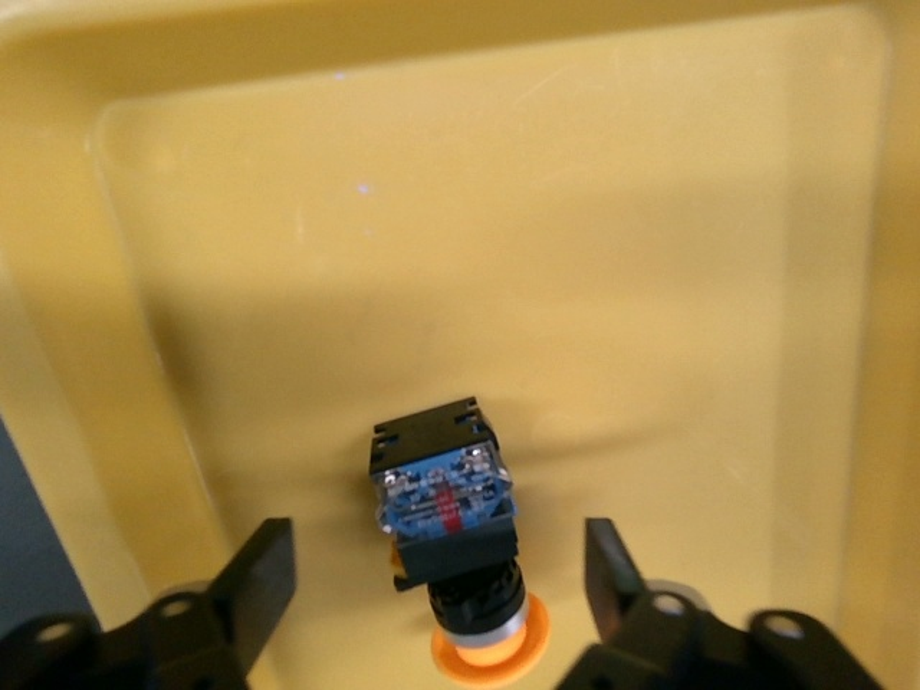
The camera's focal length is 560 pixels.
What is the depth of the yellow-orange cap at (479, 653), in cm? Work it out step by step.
Real size: about 3.6 cm
Edges: (439, 668), (550, 627)
Size in the image = sqrt((550 - 439)^2 + (668 - 627)^2) = 118 px
Depth = focal length * real size / size in the image = 560 * 3.6 / 118 = 17.1 cm
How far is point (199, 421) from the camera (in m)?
0.16
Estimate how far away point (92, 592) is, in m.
0.14
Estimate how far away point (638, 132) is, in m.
0.15
